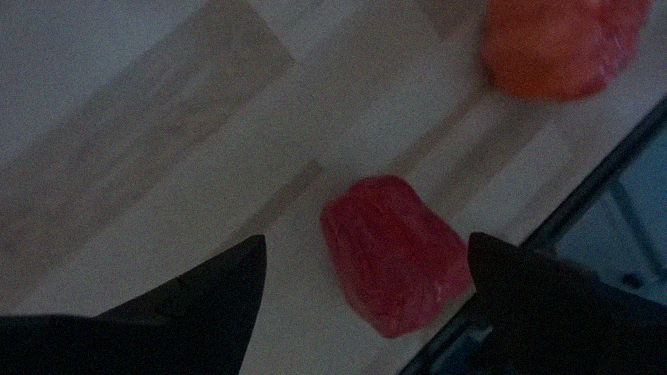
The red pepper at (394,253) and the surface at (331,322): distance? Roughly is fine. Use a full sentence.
A string stretched from the red pepper at (394,253) to the surface at (331,322) would measure 8 cm.

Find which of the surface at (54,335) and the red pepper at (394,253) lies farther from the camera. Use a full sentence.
Ranking the surface at (54,335) and the red pepper at (394,253) by depth, the farther comes out as the red pepper at (394,253).

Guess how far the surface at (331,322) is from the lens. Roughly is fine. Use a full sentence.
From the lens, the surface at (331,322) is about 20 cm away.

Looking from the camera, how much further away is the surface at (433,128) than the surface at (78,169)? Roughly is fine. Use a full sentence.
The depth gap between the surface at (78,169) and the farther surface at (433,128) is 5 cm.

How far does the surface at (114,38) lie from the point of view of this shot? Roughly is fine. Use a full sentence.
From the viewpoint of this photo, the surface at (114,38) is 15 cm away.

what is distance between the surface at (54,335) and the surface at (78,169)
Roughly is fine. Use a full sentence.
distance from the surface at (54,335) to the surface at (78,169) is roughly 15 cm

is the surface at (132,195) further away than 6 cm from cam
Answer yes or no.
yes

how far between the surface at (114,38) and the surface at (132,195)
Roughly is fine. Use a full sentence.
The segment joining the surface at (114,38) and the surface at (132,195) has a length of 7 cm.

